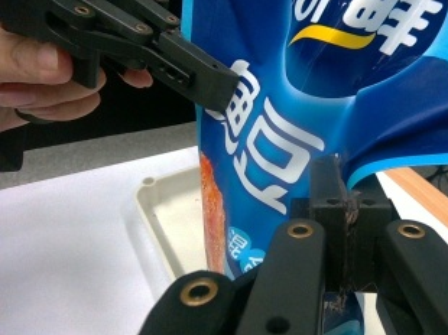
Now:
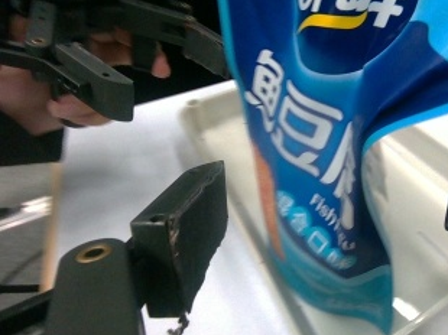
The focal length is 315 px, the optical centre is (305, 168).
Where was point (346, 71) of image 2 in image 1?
moved
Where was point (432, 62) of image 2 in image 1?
moved
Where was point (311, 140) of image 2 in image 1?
moved
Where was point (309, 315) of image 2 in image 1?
out of view
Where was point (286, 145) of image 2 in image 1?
moved
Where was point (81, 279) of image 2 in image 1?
on the gripper
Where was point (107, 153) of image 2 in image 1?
[50, 224]
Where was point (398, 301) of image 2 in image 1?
out of view
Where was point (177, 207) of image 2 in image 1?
on the gripper
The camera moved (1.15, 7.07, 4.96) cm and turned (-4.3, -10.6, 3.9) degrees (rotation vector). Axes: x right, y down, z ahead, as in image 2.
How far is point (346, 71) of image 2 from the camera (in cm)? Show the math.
Match in image 1: it moved, so can't triangulate
Depth ≈ 12.0 cm
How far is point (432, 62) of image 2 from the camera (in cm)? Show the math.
Match in image 1: it moved, so can't triangulate
Depth ≈ 9.2 cm
